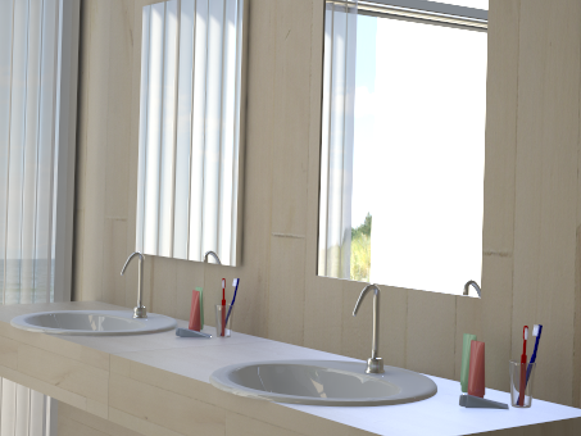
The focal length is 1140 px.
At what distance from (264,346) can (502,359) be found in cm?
84

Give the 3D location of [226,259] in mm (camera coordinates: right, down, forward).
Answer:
(-198, 128, 3545)

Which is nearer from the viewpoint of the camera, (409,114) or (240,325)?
(409,114)

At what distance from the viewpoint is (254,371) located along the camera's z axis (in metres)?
2.84

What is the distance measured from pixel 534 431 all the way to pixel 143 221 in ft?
6.68

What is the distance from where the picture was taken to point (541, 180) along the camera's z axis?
2.51m

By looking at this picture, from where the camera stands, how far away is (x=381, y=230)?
9.75ft

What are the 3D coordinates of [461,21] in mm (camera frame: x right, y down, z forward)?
(415, -479, 2728)

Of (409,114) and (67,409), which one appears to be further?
(67,409)

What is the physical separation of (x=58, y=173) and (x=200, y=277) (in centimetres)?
94

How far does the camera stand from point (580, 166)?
2420mm

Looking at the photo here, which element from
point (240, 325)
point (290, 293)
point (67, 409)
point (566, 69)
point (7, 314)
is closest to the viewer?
point (566, 69)

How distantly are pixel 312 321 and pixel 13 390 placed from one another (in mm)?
1534

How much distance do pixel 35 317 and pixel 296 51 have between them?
1.26 metres

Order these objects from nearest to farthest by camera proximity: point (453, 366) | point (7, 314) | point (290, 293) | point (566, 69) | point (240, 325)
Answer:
1. point (566, 69)
2. point (453, 366)
3. point (290, 293)
4. point (240, 325)
5. point (7, 314)

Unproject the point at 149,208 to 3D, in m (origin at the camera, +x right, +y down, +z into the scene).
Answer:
(-0.49, -0.03, 3.95)

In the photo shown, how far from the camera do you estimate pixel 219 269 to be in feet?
11.9

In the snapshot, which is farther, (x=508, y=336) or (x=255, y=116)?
(x=255, y=116)

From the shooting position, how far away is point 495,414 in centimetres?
235

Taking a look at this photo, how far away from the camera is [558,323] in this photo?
2.47 meters

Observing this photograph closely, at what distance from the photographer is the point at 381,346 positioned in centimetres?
297

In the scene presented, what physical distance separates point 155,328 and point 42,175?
43.4 inches

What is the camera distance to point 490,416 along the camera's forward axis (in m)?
2.33
